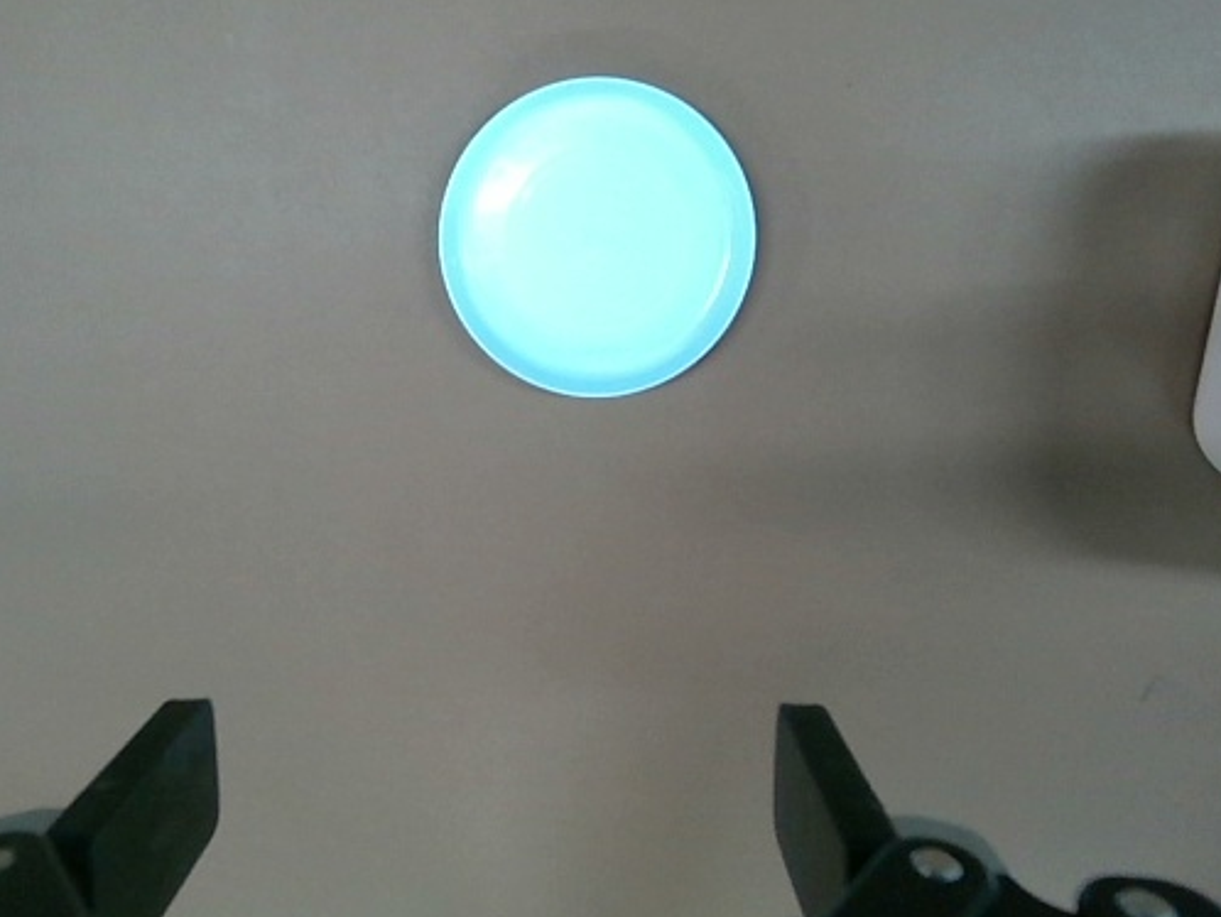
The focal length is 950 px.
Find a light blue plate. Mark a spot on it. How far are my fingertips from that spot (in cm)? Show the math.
Where the fingertips would meet: at (495, 757), depth ≈ 16.4 cm
Light blue plate: at (599, 209), depth ≈ 56.6 cm
Forward = object depth - fingertip depth = 56.6 - 16.4 = 40.2 cm
Right of the fingertips ≈ 3.7 cm
Down from the fingertips ≈ -17.4 cm
Total distance = sqrt(forward^2 + right^2 + down^2) = sqrt(40.2^2 + 3.7^2 + (-17.4)^2) = 44.0 cm
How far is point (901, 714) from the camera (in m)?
0.612
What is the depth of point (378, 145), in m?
0.575
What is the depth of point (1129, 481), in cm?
57.5
